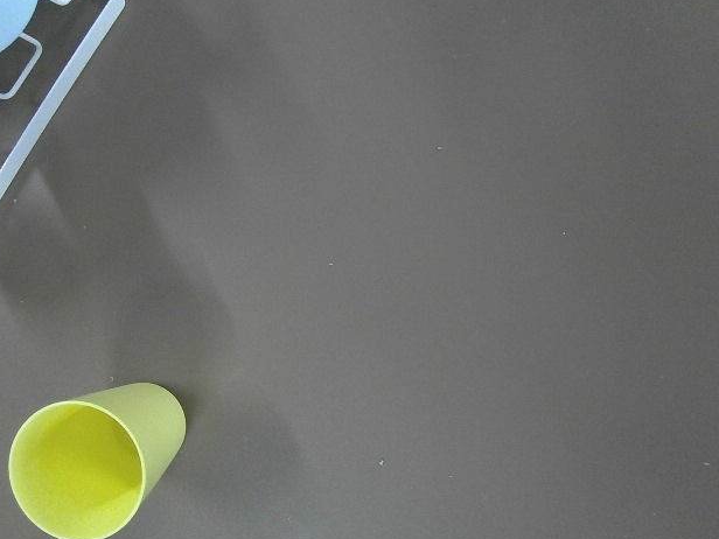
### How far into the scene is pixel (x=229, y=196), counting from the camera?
35.0 cm

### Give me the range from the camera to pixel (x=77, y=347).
36.1 cm

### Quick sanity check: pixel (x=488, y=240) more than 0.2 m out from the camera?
yes

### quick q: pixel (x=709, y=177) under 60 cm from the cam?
yes

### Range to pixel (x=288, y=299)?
35.0 cm

